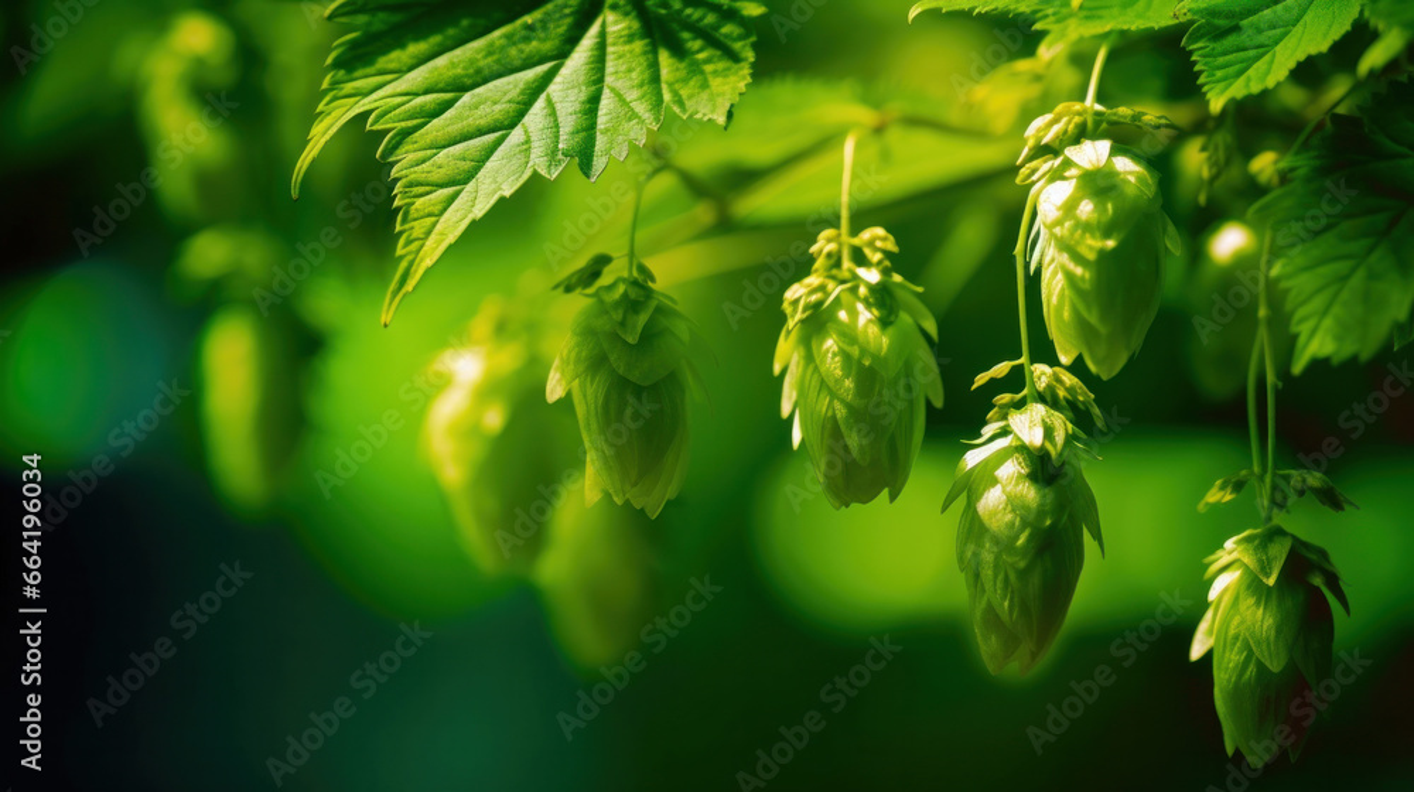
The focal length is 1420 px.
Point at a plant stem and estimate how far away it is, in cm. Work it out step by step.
Position in the image: (1270, 389)
Edge pixels: (1264, 231), (1264, 522)
Span in the image = 522 − 231 = 291 px
Actual span ≈ 4.9 cm
Depth = focal length × actual span / span in the image = 1420 × 4.9 / 291 = 23.9 cm
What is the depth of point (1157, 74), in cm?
30.7
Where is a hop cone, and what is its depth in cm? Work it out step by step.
Position in the image: (857, 369)
Edge pixels: (834, 231), (863, 502)
Span in the image = √((863 − 834)² + (502 − 231)²) = 273 px
Actual span ≈ 4.2 cm
Depth = focal length × actual span / span in the image = 1420 × 4.2 / 273 = 21.8 cm
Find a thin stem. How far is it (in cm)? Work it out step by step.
Position in the image: (1269, 354)
Edge pixels: (1263, 235), (1269, 495)
Span in the image = √((1269 − 1263)² + (495 − 235)²) = 260 px
Actual span ≈ 4.3 cm
Depth = focal length × actual span / span in the image = 1420 × 4.3 / 260 = 23.5 cm
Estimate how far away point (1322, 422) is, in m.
0.352
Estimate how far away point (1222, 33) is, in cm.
21.2
